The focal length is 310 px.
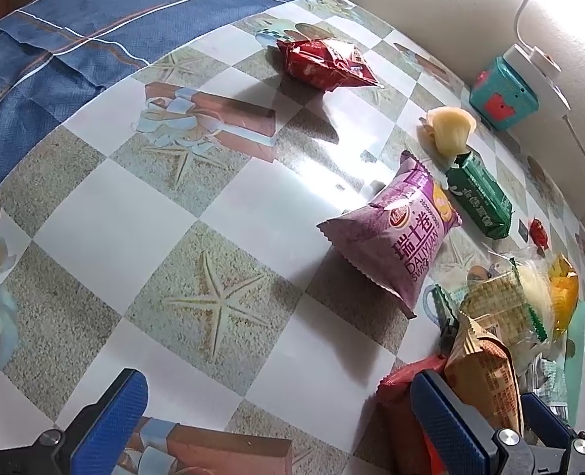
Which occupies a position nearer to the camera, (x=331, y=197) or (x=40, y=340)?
(x=40, y=340)

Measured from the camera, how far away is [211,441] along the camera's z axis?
110mm

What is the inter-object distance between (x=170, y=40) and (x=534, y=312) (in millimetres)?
358

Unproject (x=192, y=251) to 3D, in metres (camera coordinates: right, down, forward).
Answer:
(-0.048, 0.006, 0.145)

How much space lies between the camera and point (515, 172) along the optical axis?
33.5 cm

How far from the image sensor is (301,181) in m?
0.186

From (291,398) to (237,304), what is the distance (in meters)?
0.052

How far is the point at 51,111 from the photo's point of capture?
0.483 feet

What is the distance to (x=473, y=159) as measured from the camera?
23.6cm

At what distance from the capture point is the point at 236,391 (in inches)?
4.90

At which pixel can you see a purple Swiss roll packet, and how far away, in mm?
[401, 233], 149 mm

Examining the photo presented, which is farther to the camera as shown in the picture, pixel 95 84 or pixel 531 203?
pixel 531 203

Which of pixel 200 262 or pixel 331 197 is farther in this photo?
pixel 331 197

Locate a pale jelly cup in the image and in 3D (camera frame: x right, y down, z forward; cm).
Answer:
[451, 129], at (14.2, -10.1, 24.2)

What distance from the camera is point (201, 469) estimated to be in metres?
0.102

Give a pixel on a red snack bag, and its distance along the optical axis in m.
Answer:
(325, 61), 0.195 m

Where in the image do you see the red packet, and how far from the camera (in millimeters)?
(401, 415), 128 millimeters

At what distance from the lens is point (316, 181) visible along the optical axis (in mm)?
190

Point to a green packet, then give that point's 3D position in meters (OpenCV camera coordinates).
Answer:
[479,197], at (0.156, -0.038, 0.225)

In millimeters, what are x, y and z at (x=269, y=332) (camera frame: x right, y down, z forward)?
(-11, 44, 141)

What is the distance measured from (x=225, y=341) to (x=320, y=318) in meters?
0.050

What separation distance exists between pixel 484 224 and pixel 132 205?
10.39 inches
